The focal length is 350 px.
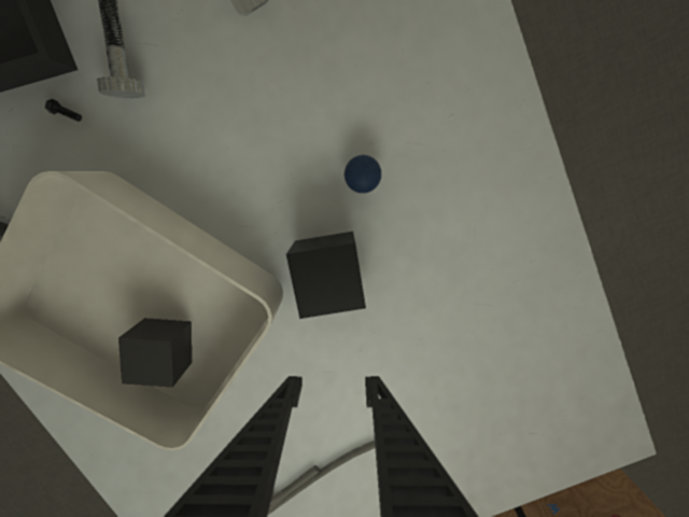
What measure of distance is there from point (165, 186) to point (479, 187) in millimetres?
256

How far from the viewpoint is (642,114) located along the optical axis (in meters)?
1.038

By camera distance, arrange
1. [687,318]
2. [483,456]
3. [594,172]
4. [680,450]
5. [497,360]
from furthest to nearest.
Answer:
1. [680,450]
2. [687,318]
3. [594,172]
4. [483,456]
5. [497,360]

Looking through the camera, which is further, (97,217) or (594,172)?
(594,172)

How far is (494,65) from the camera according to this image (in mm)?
264

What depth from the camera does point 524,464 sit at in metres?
0.353

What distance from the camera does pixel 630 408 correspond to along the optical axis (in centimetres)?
33.8

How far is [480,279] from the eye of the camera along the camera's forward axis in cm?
30.5

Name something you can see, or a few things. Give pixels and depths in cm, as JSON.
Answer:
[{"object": "cube", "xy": [325, 275], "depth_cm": 25.0}, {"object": "bin", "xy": [115, 284], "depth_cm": 30.0}, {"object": "bolt", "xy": [116, 56], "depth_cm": 24.2}, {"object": "ball", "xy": [363, 173], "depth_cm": 25.4}, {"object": "block", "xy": [155, 352], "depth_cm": 27.1}]

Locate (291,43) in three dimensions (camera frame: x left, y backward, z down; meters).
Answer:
(0.040, -0.259, -0.159)

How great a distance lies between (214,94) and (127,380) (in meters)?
0.234

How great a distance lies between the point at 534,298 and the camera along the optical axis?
0.310 meters

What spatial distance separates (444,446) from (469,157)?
27.5 centimetres

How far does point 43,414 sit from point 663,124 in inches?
60.34

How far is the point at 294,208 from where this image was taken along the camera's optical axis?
0.288 m

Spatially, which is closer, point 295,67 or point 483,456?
point 295,67

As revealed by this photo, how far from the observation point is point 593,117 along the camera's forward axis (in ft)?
3.406

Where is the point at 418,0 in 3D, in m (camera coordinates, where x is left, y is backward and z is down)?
(-0.053, -0.253, -0.187)
